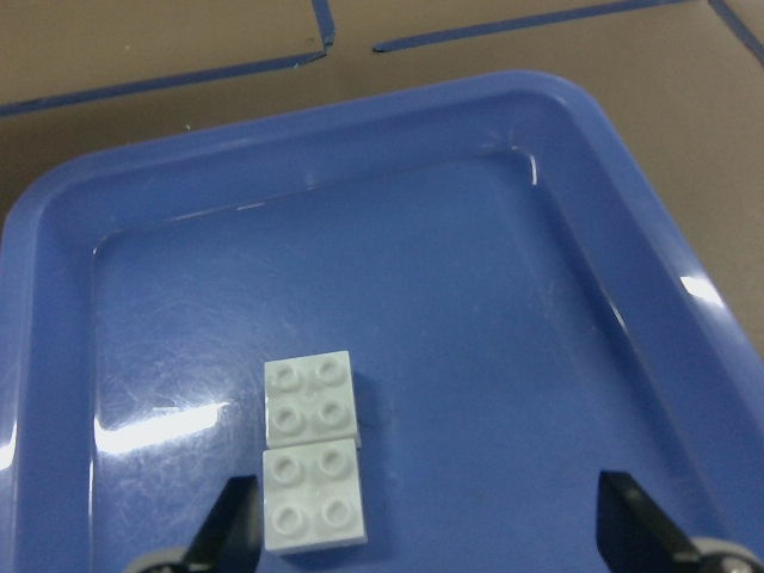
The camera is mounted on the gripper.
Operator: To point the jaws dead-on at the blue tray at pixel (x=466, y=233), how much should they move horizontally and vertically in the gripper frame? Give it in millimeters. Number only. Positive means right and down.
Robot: [26, -74]
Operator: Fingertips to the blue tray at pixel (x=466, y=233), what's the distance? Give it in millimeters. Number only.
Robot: 130
